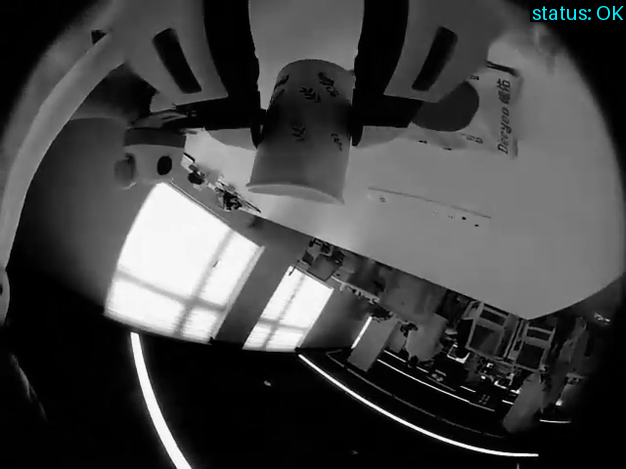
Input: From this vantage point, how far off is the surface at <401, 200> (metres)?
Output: 0.4
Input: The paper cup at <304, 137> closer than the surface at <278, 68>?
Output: yes
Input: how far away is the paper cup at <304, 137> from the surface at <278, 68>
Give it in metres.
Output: 0.3
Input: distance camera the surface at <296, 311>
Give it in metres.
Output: 4.0
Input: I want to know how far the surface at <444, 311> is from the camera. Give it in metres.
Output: 2.0
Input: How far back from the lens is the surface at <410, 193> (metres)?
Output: 0.4
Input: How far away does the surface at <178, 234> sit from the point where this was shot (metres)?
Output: 2.0
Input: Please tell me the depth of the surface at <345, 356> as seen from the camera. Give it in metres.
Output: 5.5
